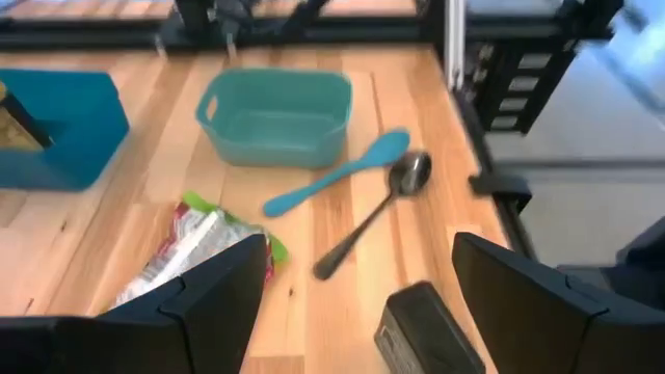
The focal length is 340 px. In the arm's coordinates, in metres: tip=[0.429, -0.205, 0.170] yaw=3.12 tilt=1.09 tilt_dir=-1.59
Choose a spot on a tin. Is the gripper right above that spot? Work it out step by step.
Tin: at (426, 327)
Spot straight below the gripper: below the picture
Error right in the picture ~ 0.040 m
Error up in the picture ~ 0.008 m
Picture right, in the arm's axes = (cos(yaw), sin(yaw)) = (cos(3.12), sin(3.12)) = (-1.000, 0.022)
Picture up, in the arm's axes = (-sin(yaw), cos(yaw)) = (-0.022, -1.000)
Move = error right * picture right + error up * picture up = 0.040 * (-1.000, 0.022) + 0.008 * (-0.022, -1.000) = (-0.040, -0.007) m
Goal = tip + move = (0.429, -0.205) + (-0.040, -0.007) = (0.389, -0.212) m
Length of the move = sqrt((-0.040)**2 + (-0.007)**2) = 0.041 m
Lined up (within 0.02 m)? 0.041 >= 0.02, so no
